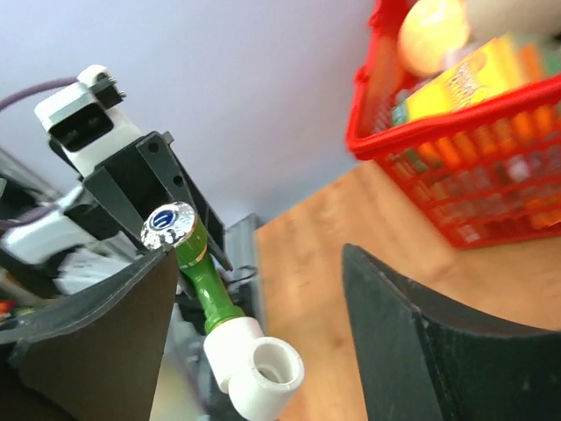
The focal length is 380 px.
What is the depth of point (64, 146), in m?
0.283
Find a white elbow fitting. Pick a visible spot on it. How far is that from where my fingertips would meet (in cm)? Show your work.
Where the fingertips would meet: at (245, 254), depth ≈ 14.9 cm
White elbow fitting: at (258, 368), depth ≈ 20.3 cm
Ahead = object depth − fingertip depth = 20.3 − 14.9 = 5.4 cm
Right of the fingertips ≈ 0.4 cm
Down from the fingertips ≈ 6.9 cm
Distance = √(ahead² + right² + down²) = √(5.4² + 0.4² + 6.9²) = 8.8 cm
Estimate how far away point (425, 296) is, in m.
0.091
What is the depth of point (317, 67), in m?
0.705
